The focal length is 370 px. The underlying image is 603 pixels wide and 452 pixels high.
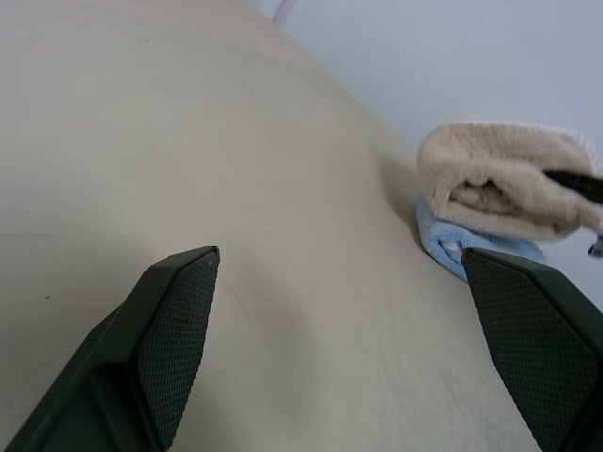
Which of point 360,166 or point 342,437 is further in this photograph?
point 360,166

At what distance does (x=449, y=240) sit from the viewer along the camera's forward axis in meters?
0.287

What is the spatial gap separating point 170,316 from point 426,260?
0.840 feet

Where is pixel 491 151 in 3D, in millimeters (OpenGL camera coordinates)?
(142, 58, -277)

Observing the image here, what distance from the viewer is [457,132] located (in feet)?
0.963

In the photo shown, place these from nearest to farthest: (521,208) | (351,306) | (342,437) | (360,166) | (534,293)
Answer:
(534,293)
(342,437)
(351,306)
(521,208)
(360,166)

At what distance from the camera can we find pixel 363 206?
0.988 ft

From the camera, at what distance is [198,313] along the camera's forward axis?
8.7 centimetres

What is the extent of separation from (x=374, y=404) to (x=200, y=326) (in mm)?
101

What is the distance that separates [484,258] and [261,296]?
0.097m

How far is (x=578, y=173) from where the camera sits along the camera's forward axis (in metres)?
0.255

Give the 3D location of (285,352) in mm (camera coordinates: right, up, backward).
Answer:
(-6, -50, -147)

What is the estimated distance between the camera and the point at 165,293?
2.73 inches

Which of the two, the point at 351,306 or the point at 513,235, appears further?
the point at 513,235

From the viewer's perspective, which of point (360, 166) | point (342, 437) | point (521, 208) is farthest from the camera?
point (360, 166)

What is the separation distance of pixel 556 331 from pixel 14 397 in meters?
0.122

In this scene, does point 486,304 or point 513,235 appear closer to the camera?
point 486,304

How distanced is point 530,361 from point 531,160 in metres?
0.243

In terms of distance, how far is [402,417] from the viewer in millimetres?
161

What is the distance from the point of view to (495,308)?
8.7cm

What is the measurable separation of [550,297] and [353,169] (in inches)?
11.38

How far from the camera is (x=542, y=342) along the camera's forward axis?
2.73 inches

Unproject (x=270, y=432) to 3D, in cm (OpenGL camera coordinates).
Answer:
(-1.0, -6.6, -11.9)
